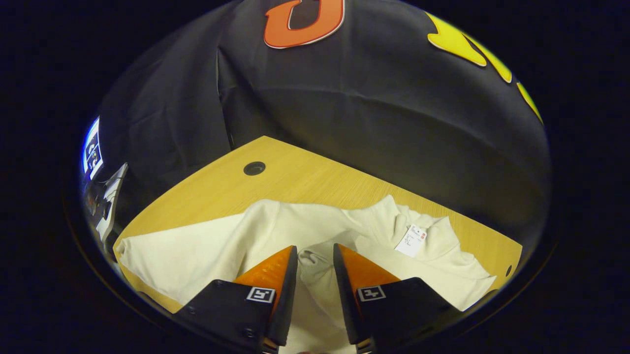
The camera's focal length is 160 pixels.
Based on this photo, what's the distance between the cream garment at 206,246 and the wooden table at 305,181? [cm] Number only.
23.9

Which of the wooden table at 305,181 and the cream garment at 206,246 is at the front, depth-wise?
cream garment

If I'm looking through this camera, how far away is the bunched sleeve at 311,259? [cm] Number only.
18.6

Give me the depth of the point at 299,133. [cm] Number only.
39.6

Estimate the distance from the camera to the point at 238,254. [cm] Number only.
17.8

